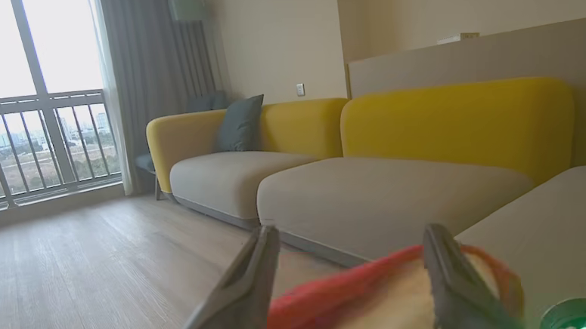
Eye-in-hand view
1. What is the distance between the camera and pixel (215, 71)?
Close to 3.8 metres.
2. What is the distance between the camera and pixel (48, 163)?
Close to 3.5 metres.
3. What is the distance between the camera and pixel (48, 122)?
Close to 3.5 metres.
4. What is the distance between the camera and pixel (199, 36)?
Close to 3.8 metres.
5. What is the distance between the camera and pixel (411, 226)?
Close to 1.1 metres.
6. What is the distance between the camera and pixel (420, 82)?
Close to 1.8 metres.
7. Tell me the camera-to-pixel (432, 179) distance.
It's roughly 1.2 metres from the lens.
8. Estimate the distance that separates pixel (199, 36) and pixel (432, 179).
I'd say 3.2 metres.
